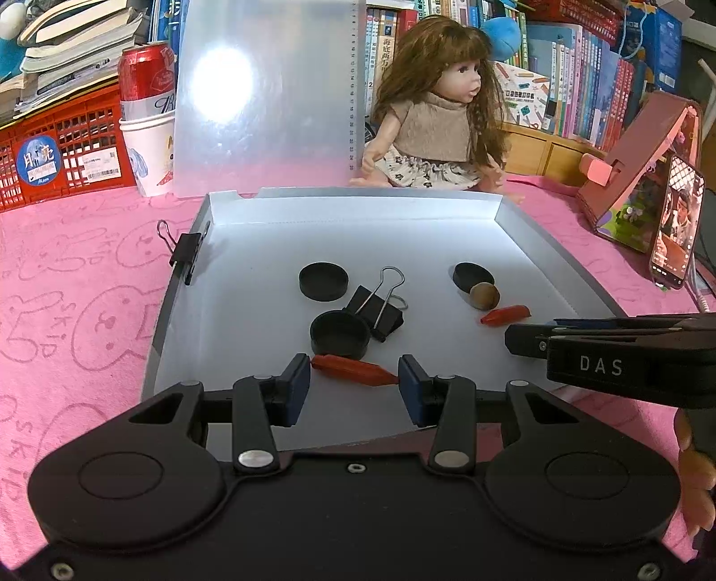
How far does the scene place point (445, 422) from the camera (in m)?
0.07

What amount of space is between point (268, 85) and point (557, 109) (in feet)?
1.53

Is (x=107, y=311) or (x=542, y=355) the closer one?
(x=542, y=355)

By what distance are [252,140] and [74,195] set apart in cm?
28.3

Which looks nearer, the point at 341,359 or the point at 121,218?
the point at 341,359

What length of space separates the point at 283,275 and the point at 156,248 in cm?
12.4

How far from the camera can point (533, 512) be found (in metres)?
0.04

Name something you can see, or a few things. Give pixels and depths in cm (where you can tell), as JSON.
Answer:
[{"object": "phone", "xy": [678, 224]}, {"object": "translucent sheet", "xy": [263, 98], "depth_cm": 32.6}, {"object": "paper cup", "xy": [149, 155], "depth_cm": 30.0}, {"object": "doll", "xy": [434, 120], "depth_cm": 35.7}, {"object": "red basket", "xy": [53, 151]}, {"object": "brown nut", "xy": [485, 295], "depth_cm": 21.9}]

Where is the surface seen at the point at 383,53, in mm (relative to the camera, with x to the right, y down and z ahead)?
(35, -297, 360)

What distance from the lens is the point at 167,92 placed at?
273 millimetres

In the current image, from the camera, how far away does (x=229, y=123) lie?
321 millimetres

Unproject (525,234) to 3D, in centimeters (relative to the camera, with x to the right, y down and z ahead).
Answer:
(16.6, -4.7, 29.7)

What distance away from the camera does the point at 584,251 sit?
33.0cm

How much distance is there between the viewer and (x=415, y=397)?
10.3 cm

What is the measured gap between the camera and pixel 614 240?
36.4 cm

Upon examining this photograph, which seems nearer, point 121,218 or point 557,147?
point 121,218

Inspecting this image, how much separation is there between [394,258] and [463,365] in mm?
107

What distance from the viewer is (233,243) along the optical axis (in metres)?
0.26
